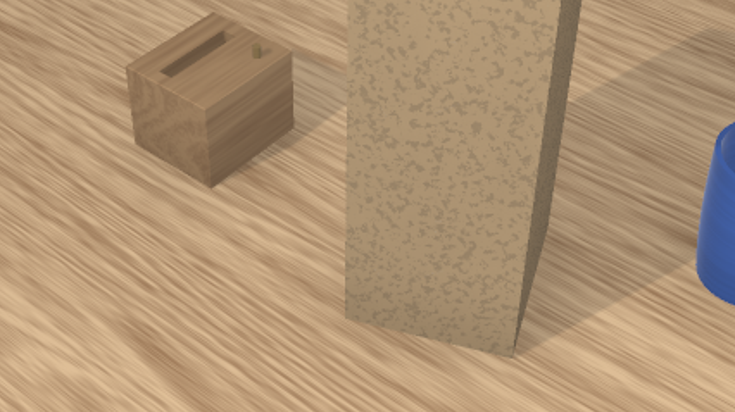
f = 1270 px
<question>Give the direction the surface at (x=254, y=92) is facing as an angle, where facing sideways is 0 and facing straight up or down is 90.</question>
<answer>Approximately 0 degrees</answer>
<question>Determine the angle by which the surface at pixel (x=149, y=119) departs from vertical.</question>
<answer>Approximately 0 degrees</answer>
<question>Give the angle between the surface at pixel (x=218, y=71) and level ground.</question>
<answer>Approximately 0 degrees</answer>
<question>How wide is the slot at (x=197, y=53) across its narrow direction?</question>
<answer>Approximately 0.8 centimeters</answer>
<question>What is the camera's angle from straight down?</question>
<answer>Approximately 47 degrees</answer>
